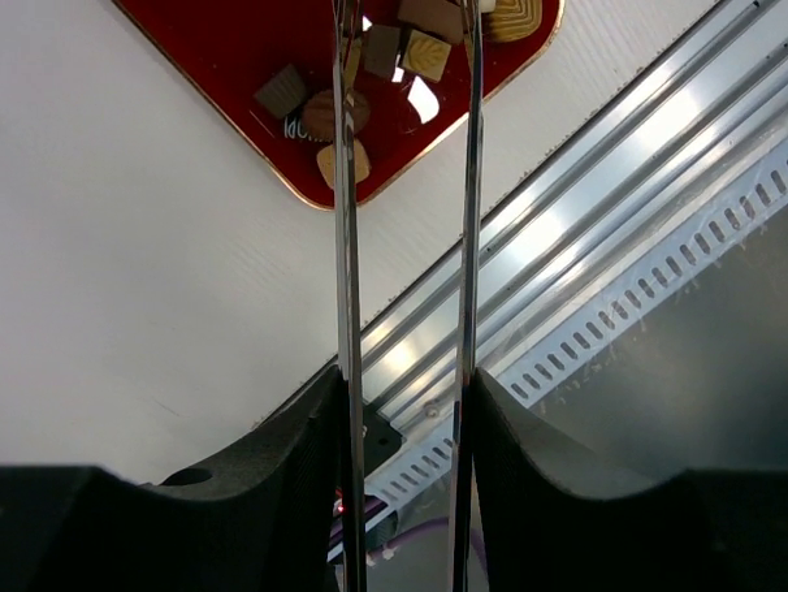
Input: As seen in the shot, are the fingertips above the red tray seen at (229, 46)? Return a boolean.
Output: false
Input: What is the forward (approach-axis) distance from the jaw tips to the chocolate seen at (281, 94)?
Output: around 0.164 metres
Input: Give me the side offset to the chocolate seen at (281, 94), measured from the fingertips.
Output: 0.063 metres to the left
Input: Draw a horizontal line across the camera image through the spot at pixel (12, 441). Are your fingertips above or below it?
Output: above
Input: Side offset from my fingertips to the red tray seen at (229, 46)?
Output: 0.089 metres to the left
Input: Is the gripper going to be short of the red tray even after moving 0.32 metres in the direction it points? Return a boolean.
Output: false
